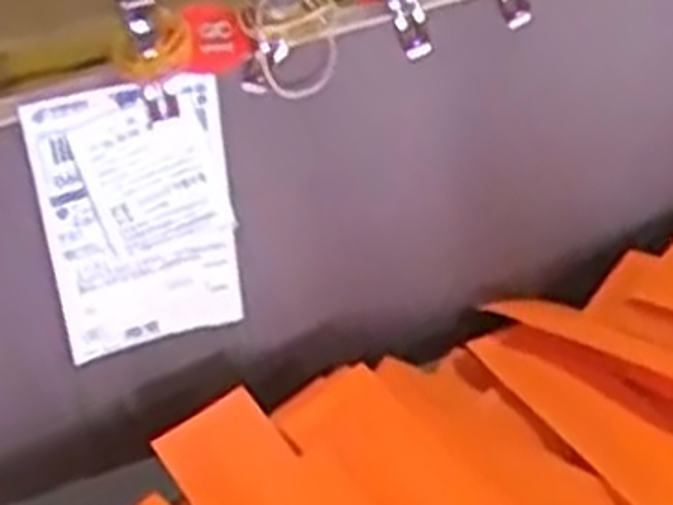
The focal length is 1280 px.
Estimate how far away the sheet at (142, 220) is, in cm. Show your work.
Edge pixels: (115, 84), (172, 336)
Physical span ≈ 11.0 cm
Apparent span = √((172 - 115)² + (336 - 84)²) = 258 px
Distance = focal length × physical span / apparent span = 1280 × 11.0 / 258 = 54.6 cm
